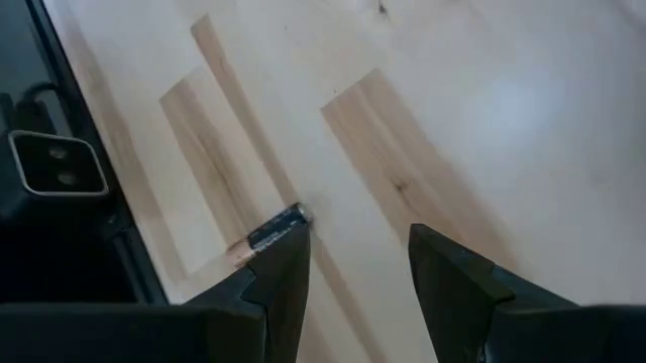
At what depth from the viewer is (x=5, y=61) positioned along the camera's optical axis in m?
0.265

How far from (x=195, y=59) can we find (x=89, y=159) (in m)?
0.093

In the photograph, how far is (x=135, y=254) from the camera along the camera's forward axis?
8.31 inches

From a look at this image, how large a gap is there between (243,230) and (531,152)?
0.152 m

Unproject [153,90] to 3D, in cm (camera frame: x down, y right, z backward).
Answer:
(-6.2, -11.7, -21.8)

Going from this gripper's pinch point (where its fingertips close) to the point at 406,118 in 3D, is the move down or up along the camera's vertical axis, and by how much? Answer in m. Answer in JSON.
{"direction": "up", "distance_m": 0.051}

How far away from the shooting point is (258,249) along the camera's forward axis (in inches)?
6.90

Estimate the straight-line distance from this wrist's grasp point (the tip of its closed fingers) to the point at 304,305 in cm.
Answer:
2.8

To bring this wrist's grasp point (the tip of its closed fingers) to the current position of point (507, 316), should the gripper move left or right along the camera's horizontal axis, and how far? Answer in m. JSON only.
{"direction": "right", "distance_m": 0.020}

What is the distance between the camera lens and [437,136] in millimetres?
158

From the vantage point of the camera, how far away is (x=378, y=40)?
0.171 meters

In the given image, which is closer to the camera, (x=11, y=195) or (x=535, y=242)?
(x=535, y=242)

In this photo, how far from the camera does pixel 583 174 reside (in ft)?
0.452

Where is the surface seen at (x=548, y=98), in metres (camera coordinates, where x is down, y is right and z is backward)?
(-0.038, 0.098, -0.144)

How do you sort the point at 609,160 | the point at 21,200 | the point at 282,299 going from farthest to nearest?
the point at 21,200 → the point at 609,160 → the point at 282,299

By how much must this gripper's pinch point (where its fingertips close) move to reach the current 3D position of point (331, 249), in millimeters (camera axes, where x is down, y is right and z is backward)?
(16, -8, -62)

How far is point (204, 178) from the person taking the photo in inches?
7.90

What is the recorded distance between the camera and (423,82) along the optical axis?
0.162 metres

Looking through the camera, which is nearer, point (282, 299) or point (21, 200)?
point (282, 299)

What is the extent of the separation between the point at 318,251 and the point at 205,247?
0.239 feet

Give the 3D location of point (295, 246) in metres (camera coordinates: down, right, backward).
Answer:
(0.017, -0.009, -0.086)

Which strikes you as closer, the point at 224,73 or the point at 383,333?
the point at 383,333

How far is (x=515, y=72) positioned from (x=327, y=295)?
0.464 feet

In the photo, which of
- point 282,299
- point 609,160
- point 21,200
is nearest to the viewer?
point 282,299

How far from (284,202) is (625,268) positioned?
0.155 metres

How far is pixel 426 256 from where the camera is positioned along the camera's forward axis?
0.089 metres

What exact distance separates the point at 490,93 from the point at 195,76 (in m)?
0.172
